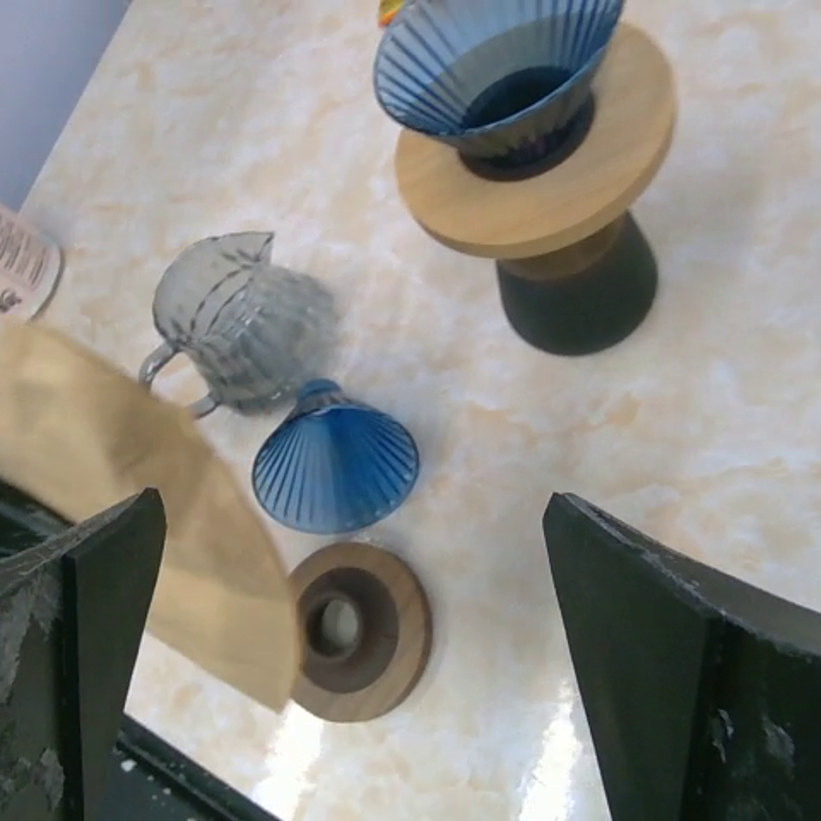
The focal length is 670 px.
Is the round wooden collar at column 354, row 679 at a distance of less than 600 mm from the tips of the gripper fingers?

yes

For alignment with the brown paper coffee filter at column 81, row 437, what lateral step should the arm take? Reply in plain English.

66 mm to the left, roughly.

How far to the left or right of where the gripper is pointing is the blue cone dripper at column 339, row 466? Reply in plain English.

Maybe 15 mm to the left.

With 200 mm more along my pointing direction, would I still be short of the blue cone dripper at column 339, row 466?

no

How far must the end effector move forward until its tips are level with the brown paper coffee filter? Reply in plain English.

Something like 20 mm.

